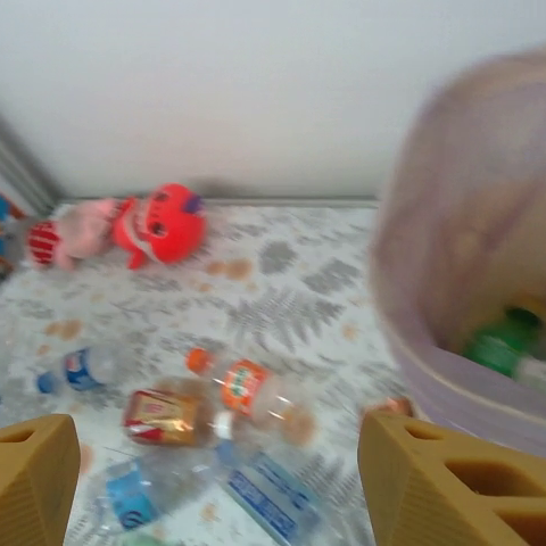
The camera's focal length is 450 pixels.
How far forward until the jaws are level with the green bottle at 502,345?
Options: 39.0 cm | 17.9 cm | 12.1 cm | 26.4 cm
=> 26.4 cm
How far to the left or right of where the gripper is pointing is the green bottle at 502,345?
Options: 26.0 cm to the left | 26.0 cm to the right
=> 26.0 cm to the right
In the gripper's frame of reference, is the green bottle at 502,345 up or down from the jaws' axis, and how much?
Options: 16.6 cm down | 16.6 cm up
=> 16.6 cm down
